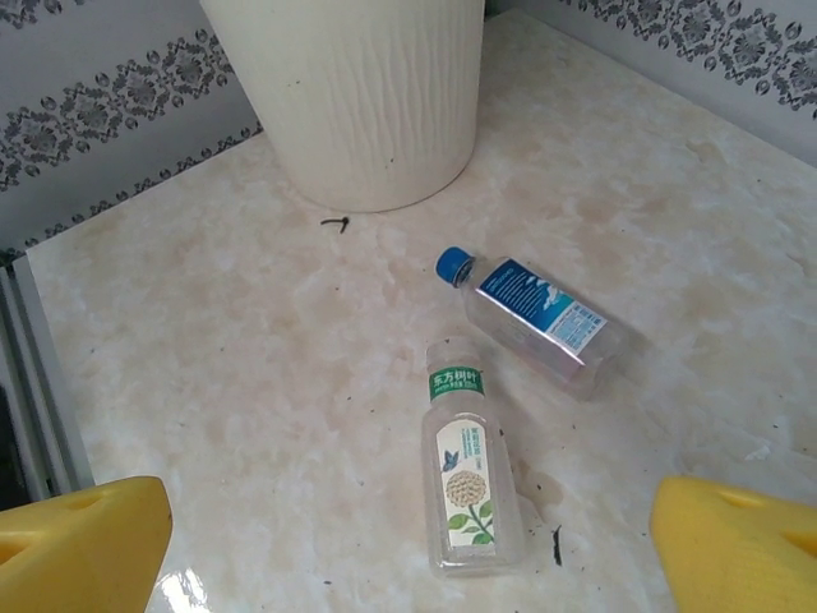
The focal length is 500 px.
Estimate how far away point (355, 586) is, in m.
0.34
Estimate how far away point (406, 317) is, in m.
0.45
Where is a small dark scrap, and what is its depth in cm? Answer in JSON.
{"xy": [557, 552], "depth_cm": 33.4}
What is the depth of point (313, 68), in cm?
37.4
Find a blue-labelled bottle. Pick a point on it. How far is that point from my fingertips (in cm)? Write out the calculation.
Where the fingertips would meet: pixel (412, 501), depth ≈ 9.3 cm
Blue-labelled bottle: pixel (515, 303), depth ≈ 37.9 cm
Ahead = object depth − fingertip depth = 37.9 − 9.3 = 28.6 cm
Right of the fingertips ≈ 7.9 cm
Down from the fingertips ≈ -4.2 cm
Straight-line distance = √(ahead² + right² + down²) = √(28.6² + 7.9² + (-4.2)²) = 30.0 cm
